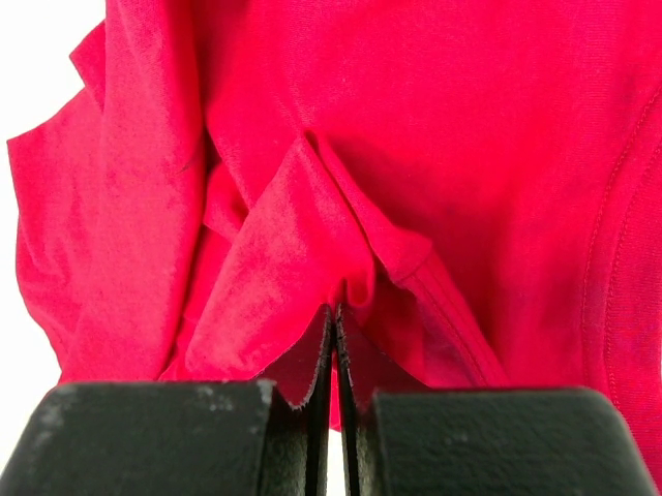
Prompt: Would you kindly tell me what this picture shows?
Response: The picture shows a rumpled piece of bright red fabric, possibly a garment, with visible stitched seams lying on a white surface, with the dark jaws of a gripper at the bottom edge.

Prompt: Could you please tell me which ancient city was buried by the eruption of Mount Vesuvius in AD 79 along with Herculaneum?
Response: Pompeii

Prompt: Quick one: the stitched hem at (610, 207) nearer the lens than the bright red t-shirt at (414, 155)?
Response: Yes

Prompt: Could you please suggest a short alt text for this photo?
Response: A dark two-fingered gripper is positioned over crumpled red fabric on a white surface.

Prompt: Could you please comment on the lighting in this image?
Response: The lighting is bright, leaving the background almost pure white while the folds still show soft shadows.

